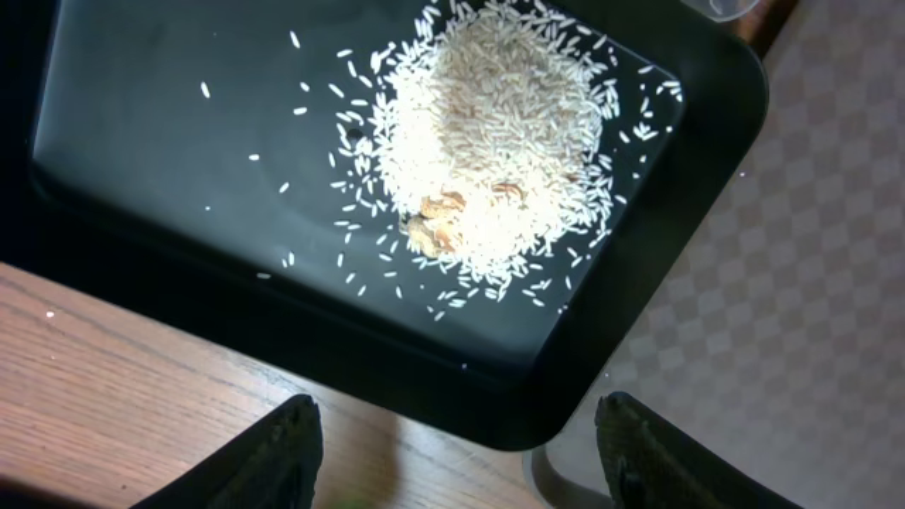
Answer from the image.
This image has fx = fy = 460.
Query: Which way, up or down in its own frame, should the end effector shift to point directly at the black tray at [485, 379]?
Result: down
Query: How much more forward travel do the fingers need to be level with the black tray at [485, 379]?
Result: 11.5 cm
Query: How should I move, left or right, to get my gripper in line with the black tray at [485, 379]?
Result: right
